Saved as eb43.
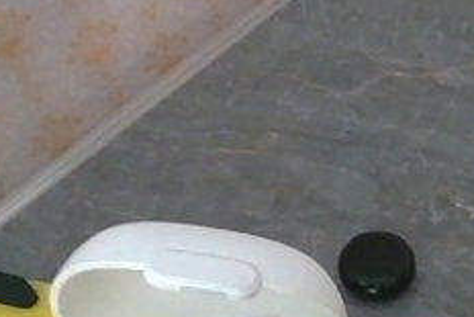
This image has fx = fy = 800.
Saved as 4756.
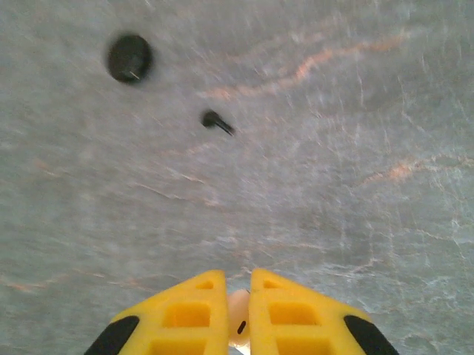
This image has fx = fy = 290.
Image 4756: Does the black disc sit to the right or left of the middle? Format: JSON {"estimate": "left"}
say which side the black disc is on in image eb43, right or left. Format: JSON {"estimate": "right"}
